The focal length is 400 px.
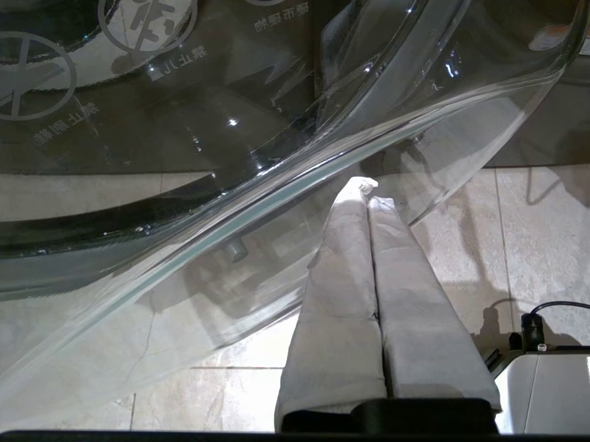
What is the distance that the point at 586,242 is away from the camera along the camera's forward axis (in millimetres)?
730

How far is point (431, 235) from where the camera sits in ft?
2.478

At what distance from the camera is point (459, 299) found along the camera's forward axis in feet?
2.352

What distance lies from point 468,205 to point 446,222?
5.8cm

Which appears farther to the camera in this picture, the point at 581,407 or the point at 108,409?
the point at 108,409

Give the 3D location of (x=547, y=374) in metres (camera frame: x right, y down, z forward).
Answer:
(0.299, 0.181, 0.441)

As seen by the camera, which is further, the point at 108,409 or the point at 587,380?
the point at 108,409

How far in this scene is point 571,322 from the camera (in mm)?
688

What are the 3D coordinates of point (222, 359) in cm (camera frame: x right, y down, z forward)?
(-12.7, 24.7, 72.0)

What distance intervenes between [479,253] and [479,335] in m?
0.153

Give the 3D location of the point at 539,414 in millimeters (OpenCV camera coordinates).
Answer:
(282, 224, 430)

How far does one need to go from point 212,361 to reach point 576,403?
557mm

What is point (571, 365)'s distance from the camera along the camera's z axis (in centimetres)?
44.2

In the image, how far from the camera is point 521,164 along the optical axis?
76.4 cm

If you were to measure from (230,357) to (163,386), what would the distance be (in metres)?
0.126

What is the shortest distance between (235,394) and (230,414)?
0.033m

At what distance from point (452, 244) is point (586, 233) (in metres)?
0.272

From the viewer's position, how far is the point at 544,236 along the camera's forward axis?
29.12 inches

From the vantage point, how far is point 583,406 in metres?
0.428

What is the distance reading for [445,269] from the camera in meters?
0.735
